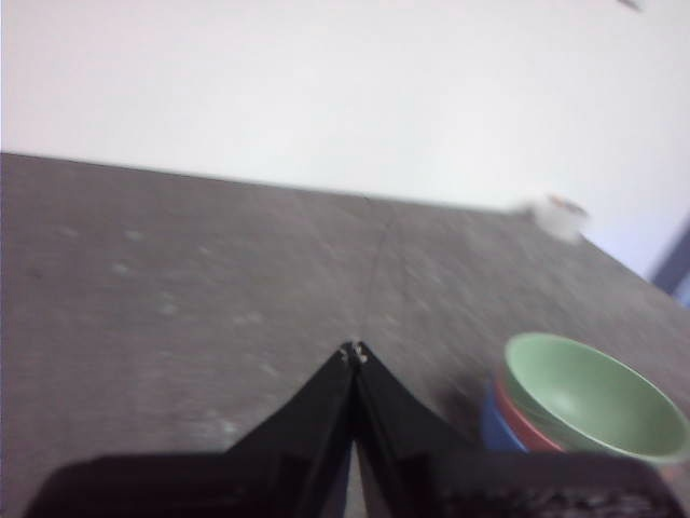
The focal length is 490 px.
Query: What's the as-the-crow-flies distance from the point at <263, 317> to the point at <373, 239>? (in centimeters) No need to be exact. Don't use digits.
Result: thirty centimetres
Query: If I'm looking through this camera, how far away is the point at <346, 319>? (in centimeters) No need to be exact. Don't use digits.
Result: fifty-seven centimetres
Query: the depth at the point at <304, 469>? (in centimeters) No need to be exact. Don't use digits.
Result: seven centimetres
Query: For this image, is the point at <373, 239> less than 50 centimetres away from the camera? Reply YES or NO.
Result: NO
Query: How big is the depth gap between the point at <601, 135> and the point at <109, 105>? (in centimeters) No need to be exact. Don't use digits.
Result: thirty-eight centimetres
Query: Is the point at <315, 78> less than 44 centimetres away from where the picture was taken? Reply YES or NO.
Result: NO
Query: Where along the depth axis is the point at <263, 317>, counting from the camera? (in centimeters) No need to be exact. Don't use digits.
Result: fifty-three centimetres
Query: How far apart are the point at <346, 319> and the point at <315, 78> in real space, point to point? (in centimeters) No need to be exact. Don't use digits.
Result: forty centimetres
